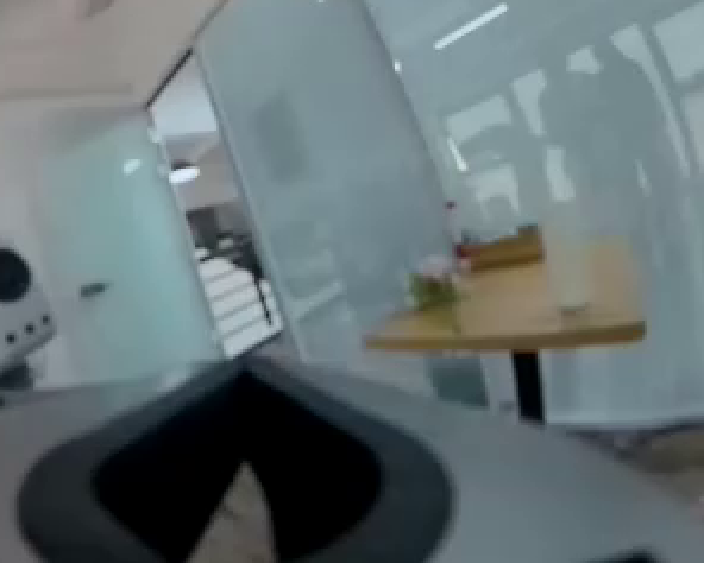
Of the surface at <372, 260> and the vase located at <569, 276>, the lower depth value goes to the vase located at <569, 276>.
